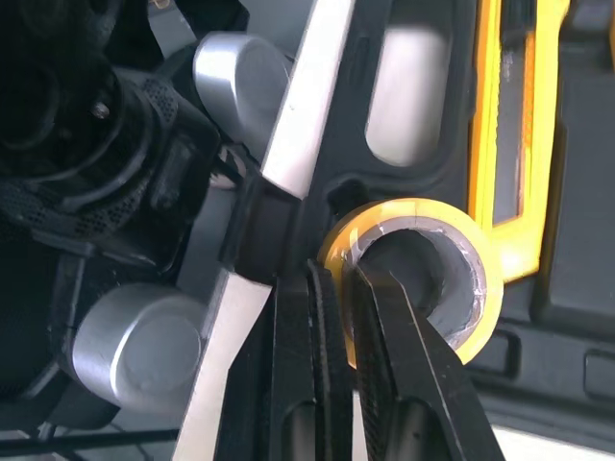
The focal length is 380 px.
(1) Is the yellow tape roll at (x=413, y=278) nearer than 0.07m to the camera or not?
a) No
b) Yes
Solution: a)
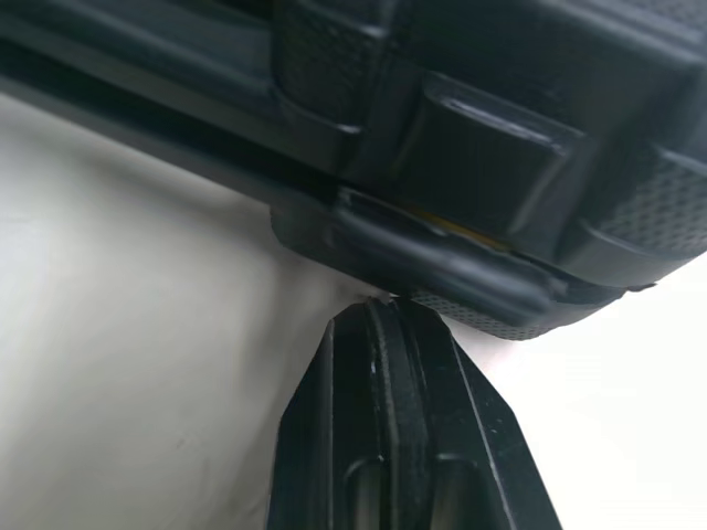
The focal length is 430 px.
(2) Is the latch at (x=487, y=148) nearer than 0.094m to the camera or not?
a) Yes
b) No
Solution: a)
